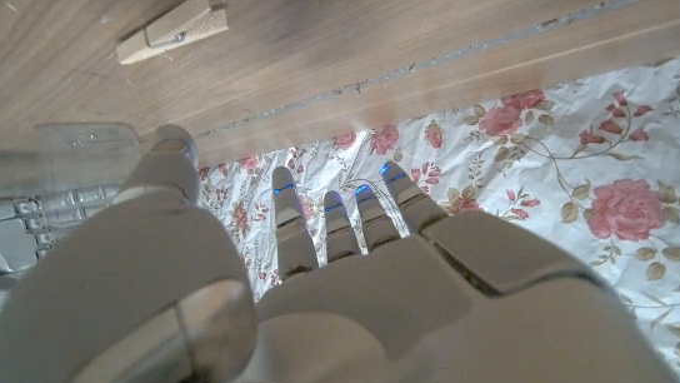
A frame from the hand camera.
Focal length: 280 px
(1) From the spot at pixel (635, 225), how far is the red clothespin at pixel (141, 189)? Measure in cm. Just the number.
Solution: Not in the image
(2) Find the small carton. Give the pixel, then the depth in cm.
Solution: Can't see any small carton
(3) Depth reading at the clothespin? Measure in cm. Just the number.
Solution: 15.6
